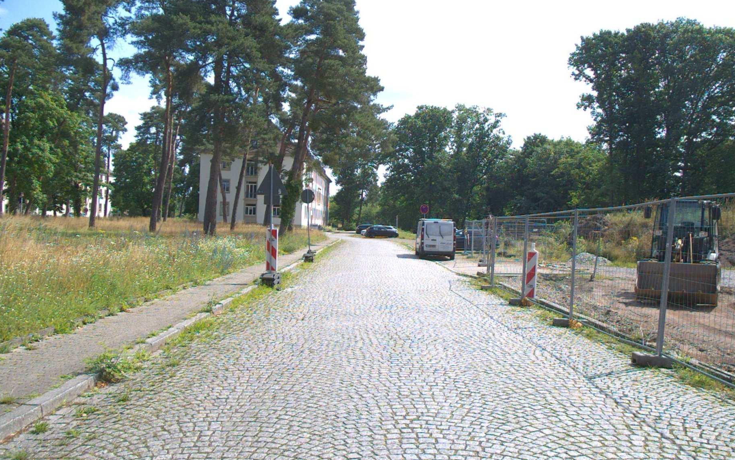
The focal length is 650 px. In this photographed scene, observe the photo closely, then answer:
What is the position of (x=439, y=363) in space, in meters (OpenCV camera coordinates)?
(0.80, 1.43, 7.34)

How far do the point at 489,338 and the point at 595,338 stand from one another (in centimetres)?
169

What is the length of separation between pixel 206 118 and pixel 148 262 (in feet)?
89.6

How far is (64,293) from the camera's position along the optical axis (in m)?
10.1

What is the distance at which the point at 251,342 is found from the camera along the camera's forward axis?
8.53m

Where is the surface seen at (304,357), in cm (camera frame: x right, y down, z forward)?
(-73, 139, 754)

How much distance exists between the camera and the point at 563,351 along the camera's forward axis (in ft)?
27.5

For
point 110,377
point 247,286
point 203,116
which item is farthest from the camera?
point 203,116

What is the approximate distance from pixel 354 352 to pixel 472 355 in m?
1.42

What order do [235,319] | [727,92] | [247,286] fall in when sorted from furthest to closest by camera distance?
[727,92] → [247,286] → [235,319]

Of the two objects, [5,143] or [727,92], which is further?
[727,92]

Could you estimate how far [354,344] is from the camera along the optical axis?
853 cm

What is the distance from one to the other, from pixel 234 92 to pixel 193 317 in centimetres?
3185

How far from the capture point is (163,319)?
10.2 m

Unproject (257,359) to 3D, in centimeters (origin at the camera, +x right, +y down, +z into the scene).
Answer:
(-124, 140, 743)

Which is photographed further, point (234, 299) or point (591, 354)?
point (234, 299)

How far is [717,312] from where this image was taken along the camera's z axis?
14.0 metres

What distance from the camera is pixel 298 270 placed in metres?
22.9

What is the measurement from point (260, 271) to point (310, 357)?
40.4 feet

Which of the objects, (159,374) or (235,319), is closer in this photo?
(159,374)

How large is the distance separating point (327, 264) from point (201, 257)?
27.0 feet

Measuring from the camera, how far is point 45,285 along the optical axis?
30.7 ft

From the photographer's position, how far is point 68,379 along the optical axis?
6281 millimetres
